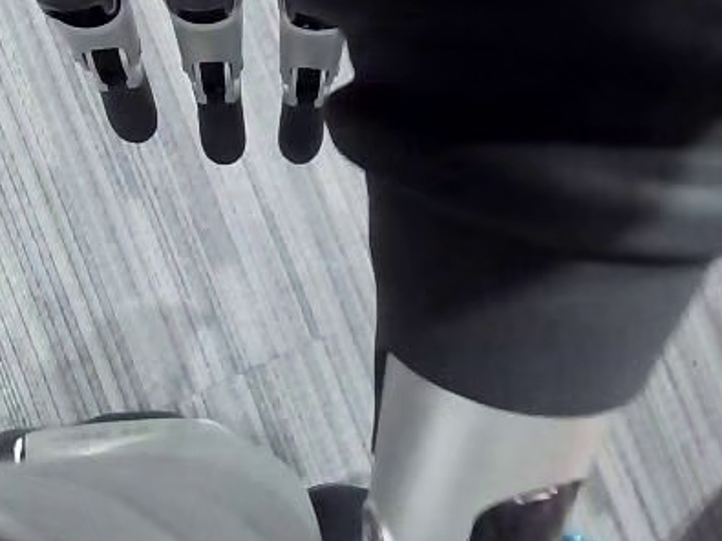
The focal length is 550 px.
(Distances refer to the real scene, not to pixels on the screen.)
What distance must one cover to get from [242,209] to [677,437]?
0.680m

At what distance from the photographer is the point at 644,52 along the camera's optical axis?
4.6 centimetres

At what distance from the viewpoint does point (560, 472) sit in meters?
0.075

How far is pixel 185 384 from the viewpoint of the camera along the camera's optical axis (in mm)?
516

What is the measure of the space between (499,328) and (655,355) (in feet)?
0.067

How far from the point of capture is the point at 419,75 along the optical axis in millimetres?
54

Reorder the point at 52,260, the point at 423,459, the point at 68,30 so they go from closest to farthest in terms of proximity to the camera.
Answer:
1. the point at 423,459
2. the point at 68,30
3. the point at 52,260

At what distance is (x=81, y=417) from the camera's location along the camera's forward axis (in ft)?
1.560

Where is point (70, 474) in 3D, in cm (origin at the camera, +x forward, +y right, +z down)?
(19.4, -10.2, 7.1)

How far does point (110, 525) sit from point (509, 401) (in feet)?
0.500

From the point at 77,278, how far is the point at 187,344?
11.6 cm

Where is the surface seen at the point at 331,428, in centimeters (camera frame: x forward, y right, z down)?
(57.9, -3.2, 16.1)

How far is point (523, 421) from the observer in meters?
0.069

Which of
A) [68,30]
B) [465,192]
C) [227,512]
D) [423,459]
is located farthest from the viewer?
[227,512]

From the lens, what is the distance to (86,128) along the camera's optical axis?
50.1cm

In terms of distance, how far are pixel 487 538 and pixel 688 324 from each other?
2.968 ft

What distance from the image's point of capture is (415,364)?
0.230ft

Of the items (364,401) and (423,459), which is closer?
(423,459)

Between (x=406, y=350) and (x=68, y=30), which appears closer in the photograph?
(x=406, y=350)

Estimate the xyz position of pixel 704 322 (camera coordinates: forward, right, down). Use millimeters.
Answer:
(877, 512, 75)

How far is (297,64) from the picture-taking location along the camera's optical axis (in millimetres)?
133

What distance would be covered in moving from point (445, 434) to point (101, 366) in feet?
1.586

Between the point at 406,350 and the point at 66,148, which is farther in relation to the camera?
the point at 66,148
